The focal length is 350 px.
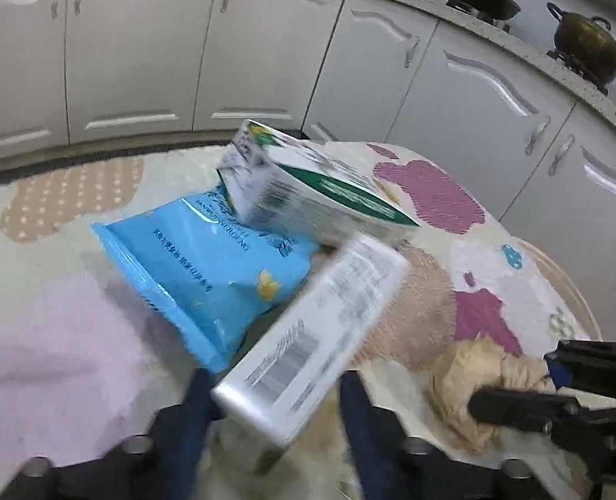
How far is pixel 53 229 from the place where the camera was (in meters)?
0.173

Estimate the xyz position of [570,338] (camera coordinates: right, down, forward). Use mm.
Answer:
(248, 71, 255)

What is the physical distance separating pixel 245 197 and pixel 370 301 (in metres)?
0.069

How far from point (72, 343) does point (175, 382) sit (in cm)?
5.4

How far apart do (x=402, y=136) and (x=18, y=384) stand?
107.1cm

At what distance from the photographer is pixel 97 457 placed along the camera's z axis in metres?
0.102

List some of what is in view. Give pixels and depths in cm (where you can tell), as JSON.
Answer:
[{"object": "blue snack bag", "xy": [206, 271], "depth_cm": 13.4}, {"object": "beige chair seat", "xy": [560, 288]}, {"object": "barcode", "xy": [283, 368], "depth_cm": 10.0}]

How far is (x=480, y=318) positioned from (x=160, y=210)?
0.218 m

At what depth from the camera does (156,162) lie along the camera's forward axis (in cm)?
24.6

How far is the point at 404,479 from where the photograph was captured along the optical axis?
0.066 m

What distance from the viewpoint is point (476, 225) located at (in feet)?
1.077

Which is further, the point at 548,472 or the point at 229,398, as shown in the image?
the point at 548,472

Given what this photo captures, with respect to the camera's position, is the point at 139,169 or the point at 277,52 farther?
the point at 277,52

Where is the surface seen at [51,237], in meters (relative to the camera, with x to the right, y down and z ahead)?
(-0.151, -0.013, 0.169)

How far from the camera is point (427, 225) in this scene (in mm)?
295

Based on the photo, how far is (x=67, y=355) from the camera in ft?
0.417

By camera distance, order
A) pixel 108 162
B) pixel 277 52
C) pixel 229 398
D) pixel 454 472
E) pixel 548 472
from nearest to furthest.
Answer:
1. pixel 454 472
2. pixel 229 398
3. pixel 548 472
4. pixel 108 162
5. pixel 277 52

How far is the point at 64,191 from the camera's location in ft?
0.643
